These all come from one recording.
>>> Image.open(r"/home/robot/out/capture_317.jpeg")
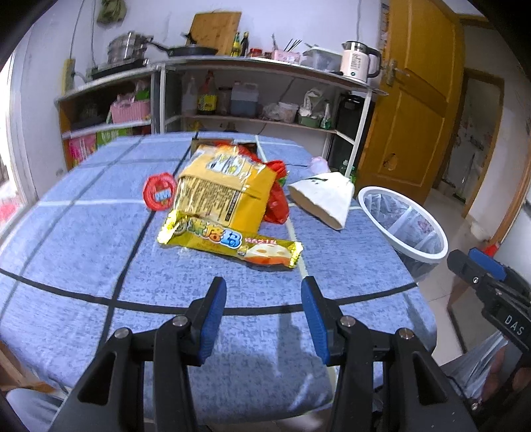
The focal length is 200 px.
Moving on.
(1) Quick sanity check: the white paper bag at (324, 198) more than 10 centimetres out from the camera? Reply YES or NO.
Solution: YES
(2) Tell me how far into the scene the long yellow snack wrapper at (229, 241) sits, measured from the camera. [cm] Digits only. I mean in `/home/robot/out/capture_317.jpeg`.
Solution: 17.4
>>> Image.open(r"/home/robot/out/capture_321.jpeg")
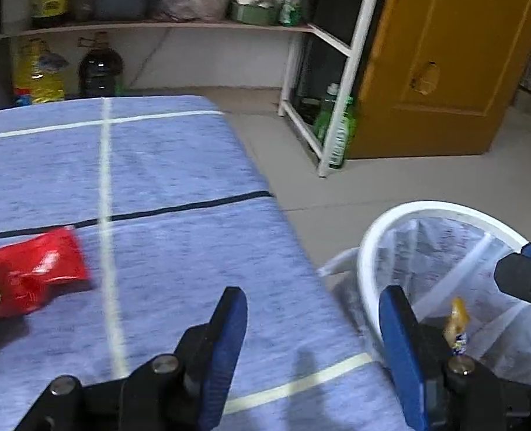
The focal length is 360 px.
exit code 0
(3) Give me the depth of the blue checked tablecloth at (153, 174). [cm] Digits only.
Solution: 30.2
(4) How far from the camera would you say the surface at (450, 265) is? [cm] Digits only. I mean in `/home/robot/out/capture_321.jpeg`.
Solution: 37.1
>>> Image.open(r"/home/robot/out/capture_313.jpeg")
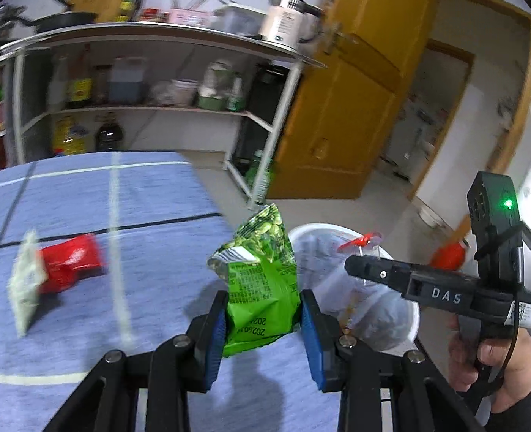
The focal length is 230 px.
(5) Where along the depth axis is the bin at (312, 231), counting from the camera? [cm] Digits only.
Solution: 37.1
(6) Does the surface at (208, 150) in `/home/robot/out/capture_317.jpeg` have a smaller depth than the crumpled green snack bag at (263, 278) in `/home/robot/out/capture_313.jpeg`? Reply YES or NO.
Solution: NO
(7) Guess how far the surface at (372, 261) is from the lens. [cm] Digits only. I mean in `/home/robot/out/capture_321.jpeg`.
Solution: 28.6
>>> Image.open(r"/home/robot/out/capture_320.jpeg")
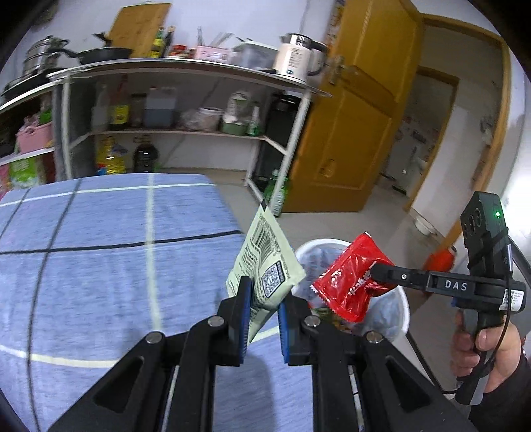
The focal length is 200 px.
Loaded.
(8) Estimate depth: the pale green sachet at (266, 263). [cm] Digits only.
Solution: 10.4
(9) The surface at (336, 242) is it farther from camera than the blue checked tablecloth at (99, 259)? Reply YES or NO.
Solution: YES
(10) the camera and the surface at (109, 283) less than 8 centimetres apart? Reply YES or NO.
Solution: NO
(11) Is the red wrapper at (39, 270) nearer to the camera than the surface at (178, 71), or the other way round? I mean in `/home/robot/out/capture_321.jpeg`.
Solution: red wrapper at (39, 270)
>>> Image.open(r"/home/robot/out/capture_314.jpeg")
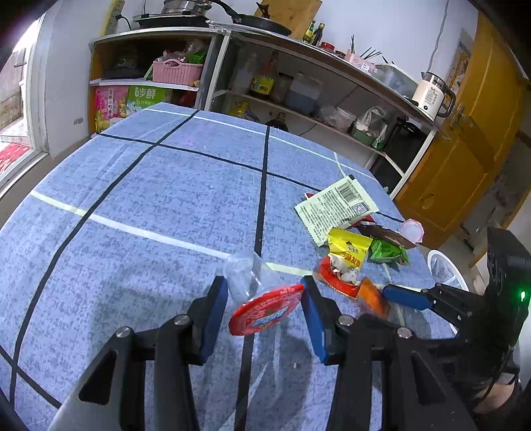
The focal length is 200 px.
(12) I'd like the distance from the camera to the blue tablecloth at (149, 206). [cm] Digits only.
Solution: 16.9
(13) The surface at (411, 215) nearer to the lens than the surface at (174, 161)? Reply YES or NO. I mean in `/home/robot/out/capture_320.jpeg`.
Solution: NO
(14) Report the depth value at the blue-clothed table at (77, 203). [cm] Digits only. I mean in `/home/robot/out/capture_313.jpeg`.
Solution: 22.8
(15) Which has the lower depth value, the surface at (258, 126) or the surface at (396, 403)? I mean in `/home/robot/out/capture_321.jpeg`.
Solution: surface at (396, 403)
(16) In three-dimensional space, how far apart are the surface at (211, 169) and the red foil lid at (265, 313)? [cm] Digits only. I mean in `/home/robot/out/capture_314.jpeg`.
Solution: 19.3
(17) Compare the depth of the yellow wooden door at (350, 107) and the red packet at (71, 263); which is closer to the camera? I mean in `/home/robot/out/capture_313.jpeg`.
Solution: red packet
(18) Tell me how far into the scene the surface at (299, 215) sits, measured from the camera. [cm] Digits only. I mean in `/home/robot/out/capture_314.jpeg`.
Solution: 23.2
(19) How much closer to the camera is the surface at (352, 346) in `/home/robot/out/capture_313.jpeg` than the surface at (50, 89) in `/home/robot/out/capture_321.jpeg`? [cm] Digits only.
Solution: 85.2
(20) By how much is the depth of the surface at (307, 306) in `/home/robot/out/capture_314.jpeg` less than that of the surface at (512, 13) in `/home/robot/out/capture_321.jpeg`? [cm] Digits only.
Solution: 83.2
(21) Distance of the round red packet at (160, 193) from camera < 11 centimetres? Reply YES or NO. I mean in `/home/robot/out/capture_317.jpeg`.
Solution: NO
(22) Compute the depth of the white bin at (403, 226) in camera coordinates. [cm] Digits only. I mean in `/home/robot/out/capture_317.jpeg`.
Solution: 43.6
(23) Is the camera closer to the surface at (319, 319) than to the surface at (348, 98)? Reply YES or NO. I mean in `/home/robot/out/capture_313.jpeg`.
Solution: YES
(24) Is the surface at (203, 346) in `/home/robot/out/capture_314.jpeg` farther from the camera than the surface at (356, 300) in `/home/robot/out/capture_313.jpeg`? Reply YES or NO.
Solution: NO
